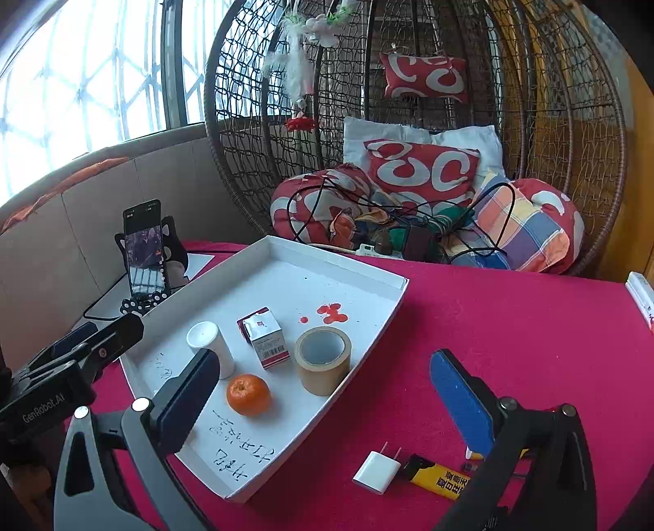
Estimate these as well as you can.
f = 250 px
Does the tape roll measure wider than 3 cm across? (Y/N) Y
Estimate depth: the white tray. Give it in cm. 39.2 cm
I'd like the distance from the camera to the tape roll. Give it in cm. 22.3 cm
